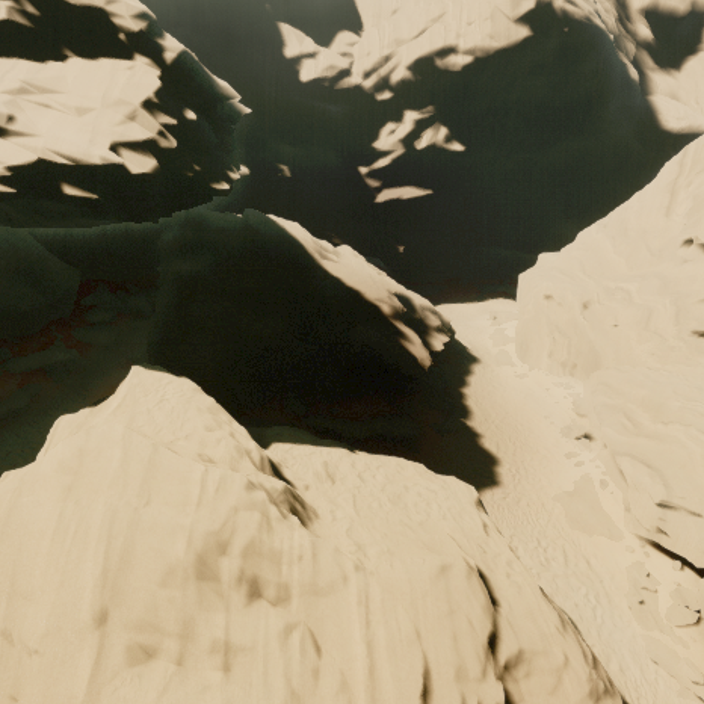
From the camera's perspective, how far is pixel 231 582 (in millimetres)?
9755

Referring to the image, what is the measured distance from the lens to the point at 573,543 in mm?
22233

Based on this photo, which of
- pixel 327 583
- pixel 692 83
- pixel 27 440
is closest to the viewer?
pixel 327 583

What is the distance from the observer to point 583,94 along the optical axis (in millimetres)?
61344

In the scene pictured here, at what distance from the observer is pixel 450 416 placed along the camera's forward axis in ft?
99.2

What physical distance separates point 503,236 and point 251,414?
46718 mm

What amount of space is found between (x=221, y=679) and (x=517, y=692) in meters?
6.35

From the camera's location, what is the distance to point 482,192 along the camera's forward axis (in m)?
61.3

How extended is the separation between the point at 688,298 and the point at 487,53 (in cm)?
3851

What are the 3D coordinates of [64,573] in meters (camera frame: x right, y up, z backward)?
(-5.26, -4.03, -8.93)

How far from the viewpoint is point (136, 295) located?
44.5 meters

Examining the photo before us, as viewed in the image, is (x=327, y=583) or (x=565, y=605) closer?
(x=327, y=583)

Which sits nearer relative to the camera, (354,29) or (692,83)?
(354,29)

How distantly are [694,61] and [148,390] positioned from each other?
10125 cm

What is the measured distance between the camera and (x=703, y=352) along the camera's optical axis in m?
28.3

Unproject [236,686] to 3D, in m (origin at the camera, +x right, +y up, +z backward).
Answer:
(-2.04, -5.89, -8.71)

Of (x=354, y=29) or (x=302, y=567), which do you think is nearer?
(x=302, y=567)

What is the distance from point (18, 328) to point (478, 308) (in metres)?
47.1

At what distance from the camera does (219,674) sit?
8800 mm

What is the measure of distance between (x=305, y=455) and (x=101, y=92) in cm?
1471

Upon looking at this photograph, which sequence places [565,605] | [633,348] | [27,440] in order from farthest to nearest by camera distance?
[633,348] → [27,440] → [565,605]

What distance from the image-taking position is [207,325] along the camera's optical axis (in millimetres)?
27535

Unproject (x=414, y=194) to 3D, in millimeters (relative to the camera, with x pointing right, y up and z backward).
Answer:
(7669, 19429, -58766)
